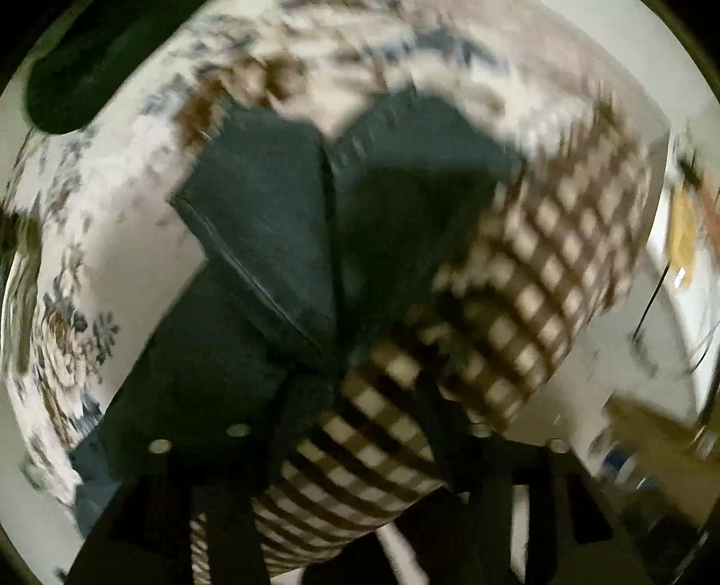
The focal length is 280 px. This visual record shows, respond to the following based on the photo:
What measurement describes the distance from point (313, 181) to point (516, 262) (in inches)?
3.63

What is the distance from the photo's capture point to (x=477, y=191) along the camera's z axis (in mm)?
105

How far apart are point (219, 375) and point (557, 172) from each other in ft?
0.617

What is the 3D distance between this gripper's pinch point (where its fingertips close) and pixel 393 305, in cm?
4.6

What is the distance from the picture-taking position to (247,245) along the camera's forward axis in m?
0.095

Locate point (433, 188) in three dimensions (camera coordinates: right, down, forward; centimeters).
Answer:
(3.2, -4.9, 10.7)

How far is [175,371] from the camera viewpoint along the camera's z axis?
10.2 centimetres

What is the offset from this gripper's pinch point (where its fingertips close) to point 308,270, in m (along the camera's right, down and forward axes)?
(-0.019, -0.048, -0.032)

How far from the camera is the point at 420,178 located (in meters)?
0.109

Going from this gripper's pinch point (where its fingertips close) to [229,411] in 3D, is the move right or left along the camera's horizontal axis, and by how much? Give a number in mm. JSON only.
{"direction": "left", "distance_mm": 54}

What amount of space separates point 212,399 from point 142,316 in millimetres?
57

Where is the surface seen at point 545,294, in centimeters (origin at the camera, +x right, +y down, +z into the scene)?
(8.3, -0.4, 10.1)

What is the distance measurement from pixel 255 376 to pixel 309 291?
4.2 cm

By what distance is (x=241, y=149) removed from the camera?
0.326 ft

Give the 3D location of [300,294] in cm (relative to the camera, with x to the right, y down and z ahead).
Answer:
(-2.1, -0.3, 9.7)

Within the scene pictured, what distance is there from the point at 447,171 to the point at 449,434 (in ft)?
0.343

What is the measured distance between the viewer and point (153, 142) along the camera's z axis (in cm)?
10.4

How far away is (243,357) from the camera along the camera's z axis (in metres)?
0.104

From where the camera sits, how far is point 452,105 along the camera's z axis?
10.9 centimetres

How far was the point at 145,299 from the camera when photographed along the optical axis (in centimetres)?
10.5

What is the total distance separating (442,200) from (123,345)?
6.75 inches
